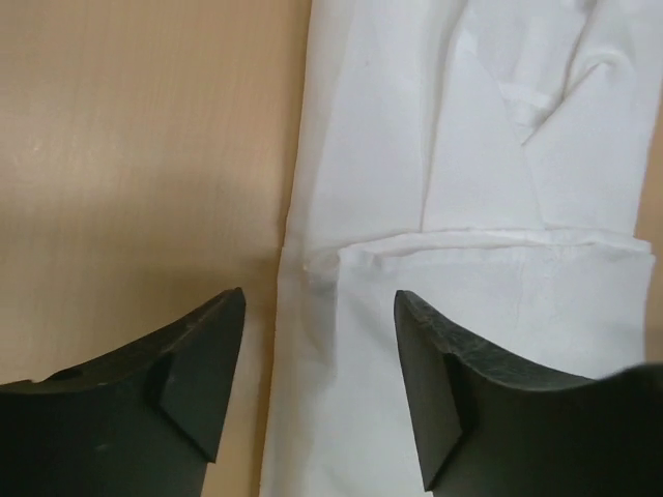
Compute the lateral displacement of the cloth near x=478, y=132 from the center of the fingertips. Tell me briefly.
For the cloth near x=478, y=132: 8.3 centimeters right.
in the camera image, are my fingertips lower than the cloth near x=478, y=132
Yes.
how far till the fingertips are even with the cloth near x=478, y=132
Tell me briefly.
10.4 centimeters.
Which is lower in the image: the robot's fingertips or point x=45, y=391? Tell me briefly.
Point x=45, y=391 is lower in the image.
